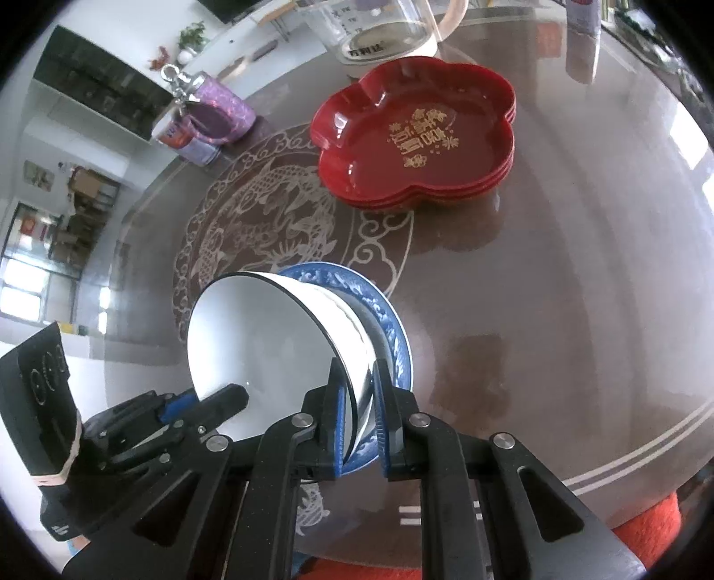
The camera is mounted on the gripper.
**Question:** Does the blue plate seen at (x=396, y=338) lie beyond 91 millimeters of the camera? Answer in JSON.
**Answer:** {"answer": true}

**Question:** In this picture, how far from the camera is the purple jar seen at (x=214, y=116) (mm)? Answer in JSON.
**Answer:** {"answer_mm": 305}

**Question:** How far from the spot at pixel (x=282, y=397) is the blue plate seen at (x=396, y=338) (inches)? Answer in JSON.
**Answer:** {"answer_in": 3.0}

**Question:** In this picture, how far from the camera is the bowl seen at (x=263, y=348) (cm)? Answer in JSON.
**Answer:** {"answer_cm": 15.5}

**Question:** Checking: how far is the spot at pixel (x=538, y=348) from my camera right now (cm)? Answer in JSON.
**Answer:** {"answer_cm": 16.1}

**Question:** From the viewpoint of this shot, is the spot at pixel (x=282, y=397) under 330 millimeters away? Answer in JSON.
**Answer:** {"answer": true}

